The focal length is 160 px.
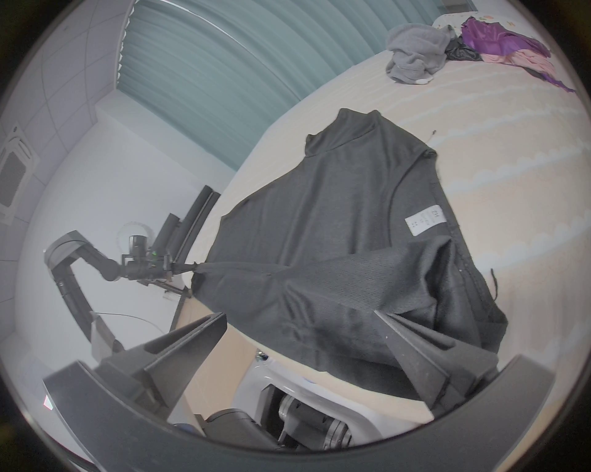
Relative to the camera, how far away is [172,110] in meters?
1.438

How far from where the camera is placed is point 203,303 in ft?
1.171

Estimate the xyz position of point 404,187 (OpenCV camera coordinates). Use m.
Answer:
(0.115, -0.051, 0.144)

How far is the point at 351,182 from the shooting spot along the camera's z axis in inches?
7.91

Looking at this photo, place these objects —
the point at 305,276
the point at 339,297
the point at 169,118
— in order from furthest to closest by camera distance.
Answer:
the point at 169,118 → the point at 305,276 → the point at 339,297

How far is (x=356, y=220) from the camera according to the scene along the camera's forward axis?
168mm

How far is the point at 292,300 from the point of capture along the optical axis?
0.164m

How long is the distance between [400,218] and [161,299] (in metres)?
2.892

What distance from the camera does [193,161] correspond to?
196.8 cm

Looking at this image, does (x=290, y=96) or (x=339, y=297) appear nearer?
(x=339, y=297)

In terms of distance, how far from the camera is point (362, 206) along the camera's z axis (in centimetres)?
17.1

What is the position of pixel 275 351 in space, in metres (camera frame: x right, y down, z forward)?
(-0.021, 0.126, 0.151)

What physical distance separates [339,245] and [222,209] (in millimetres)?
703

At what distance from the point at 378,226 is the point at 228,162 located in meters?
2.823

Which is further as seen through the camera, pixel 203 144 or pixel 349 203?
pixel 203 144

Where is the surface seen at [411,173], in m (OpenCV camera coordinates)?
(0.128, -0.069, 0.145)

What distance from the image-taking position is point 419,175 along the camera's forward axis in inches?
5.36

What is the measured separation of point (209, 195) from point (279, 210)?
7.602ft

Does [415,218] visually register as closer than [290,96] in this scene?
Yes

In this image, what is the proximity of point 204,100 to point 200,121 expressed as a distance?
1.157 feet

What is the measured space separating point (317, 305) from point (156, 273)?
0.437 metres

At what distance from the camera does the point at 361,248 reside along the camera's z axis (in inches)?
5.80

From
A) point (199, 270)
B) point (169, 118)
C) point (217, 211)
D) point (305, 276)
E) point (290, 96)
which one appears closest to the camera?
point (305, 276)
